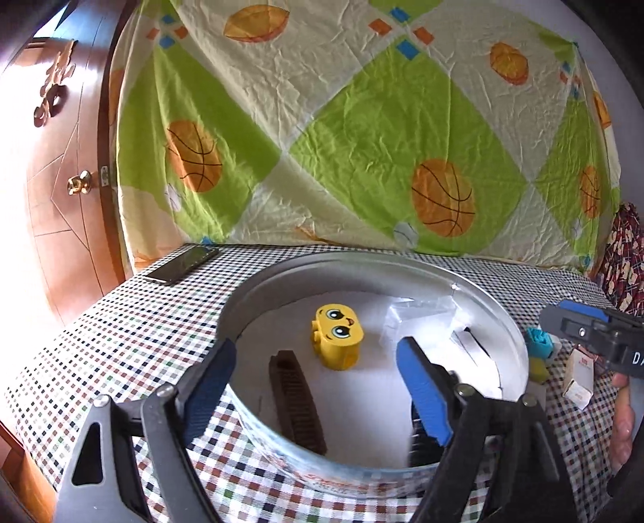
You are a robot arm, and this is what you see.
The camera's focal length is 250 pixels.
Query: Suppose this picture is shown in an ordinary, unmirrored preview. Does the yellow face block @ (x=336, y=336) appear on the right or left side of the dark phone?
Result: right
Query: To bring the yellow face block @ (x=336, y=336) horizontally closer to the dark phone, is moving it rightward in the image the wrong way?
Result: yes
Query: Using a camera frame where z increases straight out from the lens, is the z value of the dark phone smaller than that of the yellow face block @ (x=336, y=336)?
Result: no
